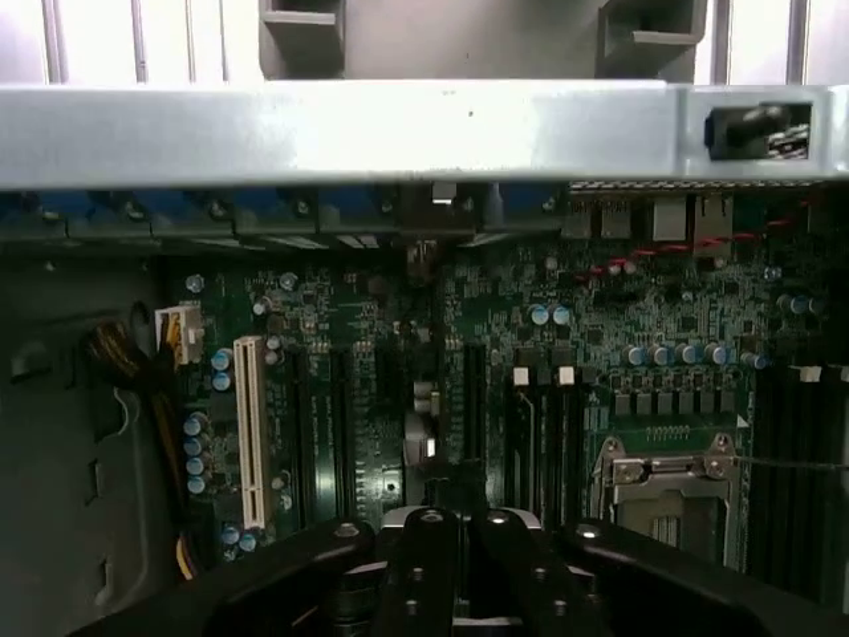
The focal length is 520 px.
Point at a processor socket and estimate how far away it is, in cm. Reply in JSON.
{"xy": [679, 500], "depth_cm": 25.4}
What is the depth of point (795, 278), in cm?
25.0
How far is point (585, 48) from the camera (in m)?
0.249
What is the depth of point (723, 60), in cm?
25.8
